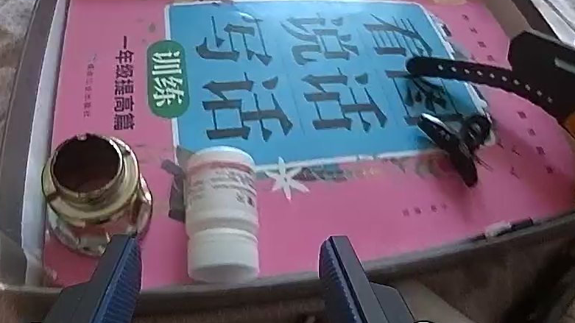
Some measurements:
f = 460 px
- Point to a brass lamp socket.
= 93,187
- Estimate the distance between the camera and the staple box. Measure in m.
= Not in the image.
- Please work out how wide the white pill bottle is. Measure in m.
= 0.026
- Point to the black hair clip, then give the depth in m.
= 456,140, 0.199 metres
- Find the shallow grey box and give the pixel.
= 36,37
